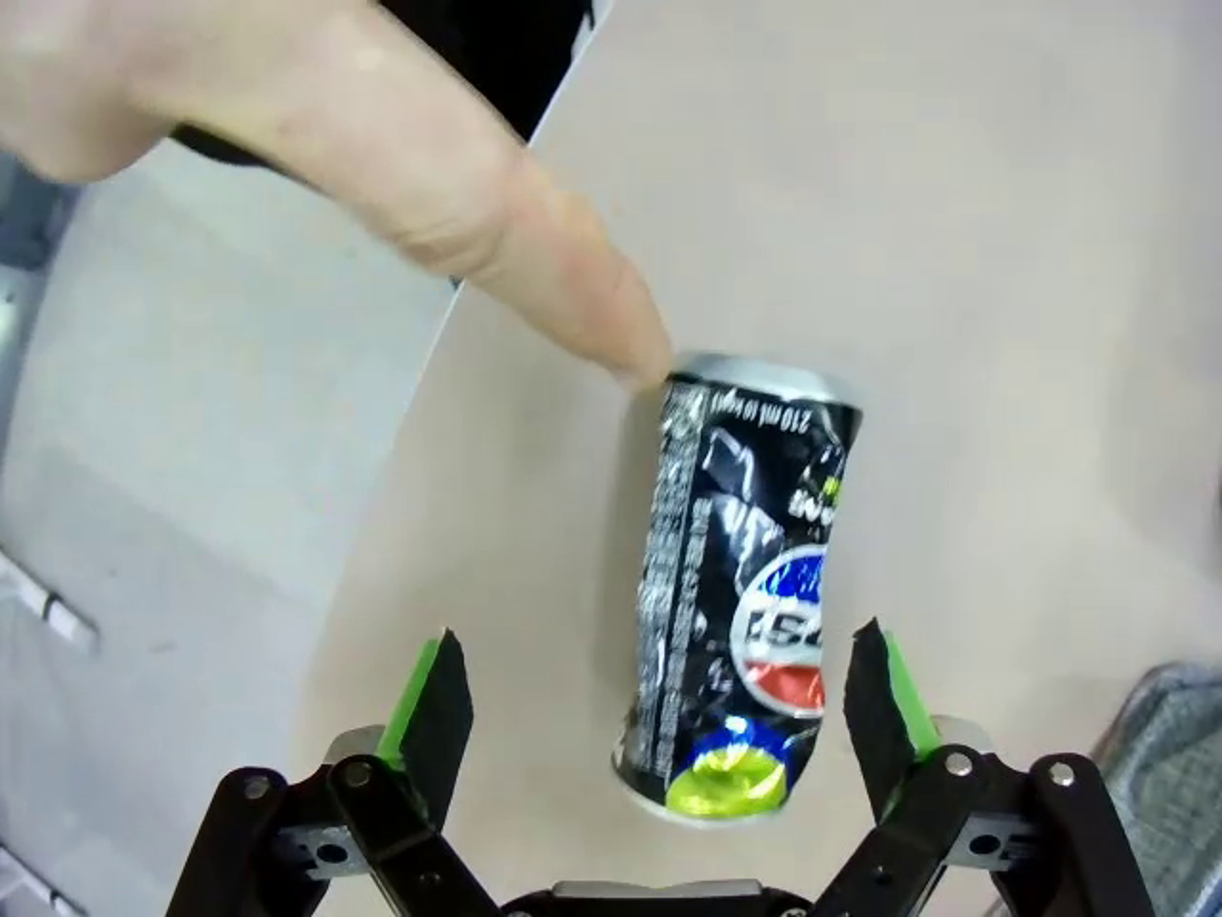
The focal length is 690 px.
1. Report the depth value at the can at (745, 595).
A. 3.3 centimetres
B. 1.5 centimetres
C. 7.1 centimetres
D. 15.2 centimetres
D
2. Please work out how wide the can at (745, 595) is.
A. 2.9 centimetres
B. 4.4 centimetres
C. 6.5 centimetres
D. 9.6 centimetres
B
